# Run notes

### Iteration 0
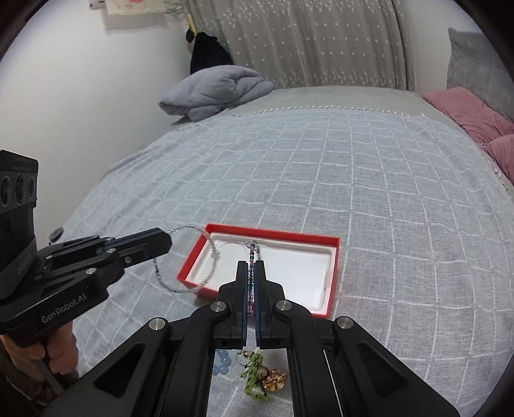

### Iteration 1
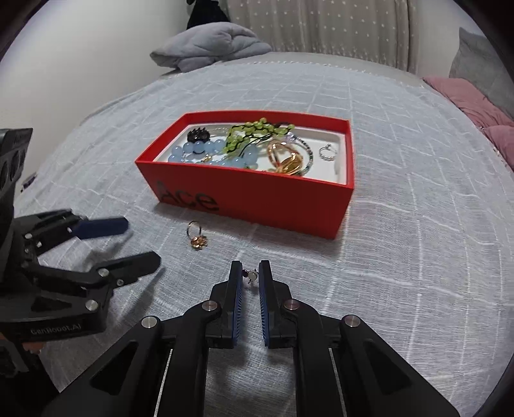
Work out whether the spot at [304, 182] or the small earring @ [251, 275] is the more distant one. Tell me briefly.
Looks like the small earring @ [251, 275].
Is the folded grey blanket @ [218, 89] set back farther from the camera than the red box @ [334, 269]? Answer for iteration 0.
Yes
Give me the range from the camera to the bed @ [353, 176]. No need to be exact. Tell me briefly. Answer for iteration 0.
Maybe 357 mm.
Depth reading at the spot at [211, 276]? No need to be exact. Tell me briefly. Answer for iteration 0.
That's 236 mm.
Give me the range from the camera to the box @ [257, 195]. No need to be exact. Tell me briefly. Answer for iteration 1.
Approximately 133 mm.
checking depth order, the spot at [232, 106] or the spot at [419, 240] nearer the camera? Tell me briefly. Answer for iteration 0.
The spot at [419, 240] is nearer.
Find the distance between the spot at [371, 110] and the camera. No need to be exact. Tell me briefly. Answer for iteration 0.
Its depth is about 598 mm.
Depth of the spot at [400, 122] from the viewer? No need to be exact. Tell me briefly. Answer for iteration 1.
That's 255 mm.
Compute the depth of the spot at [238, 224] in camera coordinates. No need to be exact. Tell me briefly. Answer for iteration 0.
Roughly 345 mm.
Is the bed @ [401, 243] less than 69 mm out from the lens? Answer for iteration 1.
No
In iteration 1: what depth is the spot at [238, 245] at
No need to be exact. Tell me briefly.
About 150 mm.
